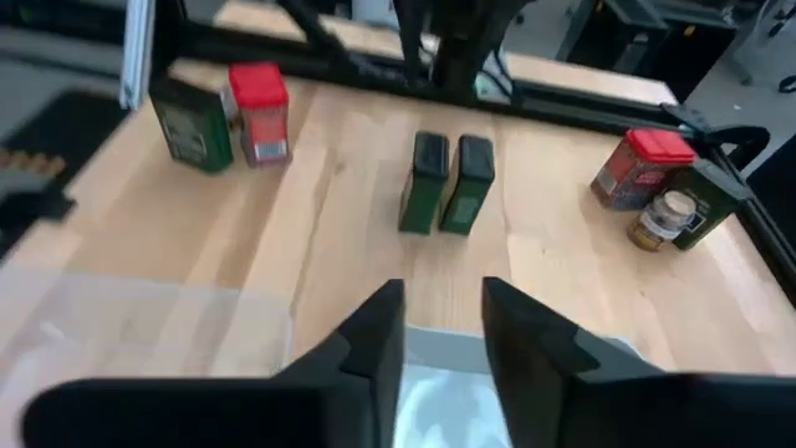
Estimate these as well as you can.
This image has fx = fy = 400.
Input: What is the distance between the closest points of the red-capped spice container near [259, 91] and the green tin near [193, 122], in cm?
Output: 1.0 centimetres.
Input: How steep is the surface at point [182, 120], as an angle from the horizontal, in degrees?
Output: 89°.
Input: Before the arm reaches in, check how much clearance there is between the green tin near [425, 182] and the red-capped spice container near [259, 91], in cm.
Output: 12.3 centimetres.
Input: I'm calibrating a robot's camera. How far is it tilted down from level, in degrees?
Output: 50°.
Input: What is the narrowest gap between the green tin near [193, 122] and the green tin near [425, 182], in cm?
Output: 17.3 centimetres.
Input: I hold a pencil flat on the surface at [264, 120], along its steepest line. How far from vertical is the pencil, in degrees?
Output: 0°.
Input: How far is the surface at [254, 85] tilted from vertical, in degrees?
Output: 88°.
